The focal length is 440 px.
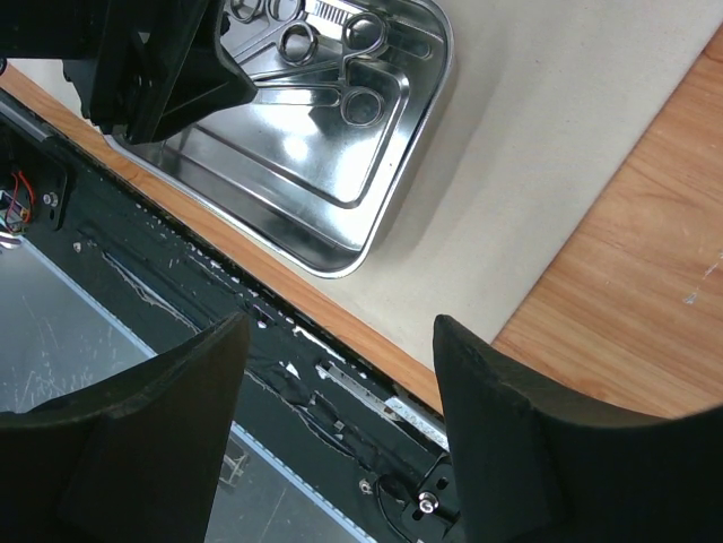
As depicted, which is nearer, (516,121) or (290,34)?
(516,121)

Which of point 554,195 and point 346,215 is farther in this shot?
point 346,215

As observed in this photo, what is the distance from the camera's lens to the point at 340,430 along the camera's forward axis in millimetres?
339

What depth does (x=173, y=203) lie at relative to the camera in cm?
37.2

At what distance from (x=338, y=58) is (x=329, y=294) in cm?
15.8

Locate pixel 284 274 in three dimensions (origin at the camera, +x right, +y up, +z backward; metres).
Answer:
(-0.056, -0.004, -0.335)

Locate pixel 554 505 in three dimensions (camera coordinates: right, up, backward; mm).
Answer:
(28, -34, -63)

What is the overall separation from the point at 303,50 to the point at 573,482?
0.299 meters

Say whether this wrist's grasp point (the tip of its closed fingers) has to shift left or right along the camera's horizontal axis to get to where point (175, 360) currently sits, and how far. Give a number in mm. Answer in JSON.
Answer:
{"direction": "left", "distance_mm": 36}

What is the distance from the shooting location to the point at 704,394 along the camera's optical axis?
233 millimetres

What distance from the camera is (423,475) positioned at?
1.034 feet

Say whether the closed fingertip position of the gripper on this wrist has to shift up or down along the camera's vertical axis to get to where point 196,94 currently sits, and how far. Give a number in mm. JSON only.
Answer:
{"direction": "up", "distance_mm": 110}

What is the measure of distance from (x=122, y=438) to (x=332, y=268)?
197 millimetres

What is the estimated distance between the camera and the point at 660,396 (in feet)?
0.795

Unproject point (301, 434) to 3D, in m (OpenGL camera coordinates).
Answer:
(-0.046, -0.134, -0.354)

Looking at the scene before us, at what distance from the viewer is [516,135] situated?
24.6cm

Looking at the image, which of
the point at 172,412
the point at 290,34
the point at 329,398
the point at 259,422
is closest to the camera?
the point at 172,412

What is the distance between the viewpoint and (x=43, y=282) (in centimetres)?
46.9

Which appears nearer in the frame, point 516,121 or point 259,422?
point 516,121

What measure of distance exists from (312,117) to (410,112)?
6.9 centimetres

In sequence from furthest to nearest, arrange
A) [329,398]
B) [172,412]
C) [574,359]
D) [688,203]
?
[329,398], [574,359], [688,203], [172,412]

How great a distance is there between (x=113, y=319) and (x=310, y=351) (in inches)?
8.77

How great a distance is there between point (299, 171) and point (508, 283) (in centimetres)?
15.9

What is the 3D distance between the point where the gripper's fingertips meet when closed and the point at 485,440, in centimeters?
6.9

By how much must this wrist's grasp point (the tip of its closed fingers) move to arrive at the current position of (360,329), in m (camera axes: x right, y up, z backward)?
(0.008, -0.024, -0.167)

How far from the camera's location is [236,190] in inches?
13.10

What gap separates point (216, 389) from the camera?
115 millimetres
